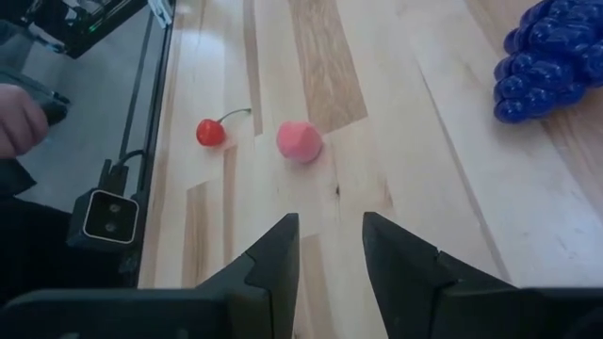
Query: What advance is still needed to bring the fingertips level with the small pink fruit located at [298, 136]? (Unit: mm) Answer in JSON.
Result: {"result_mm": 111}
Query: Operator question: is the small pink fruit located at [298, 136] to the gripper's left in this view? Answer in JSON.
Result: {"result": true}
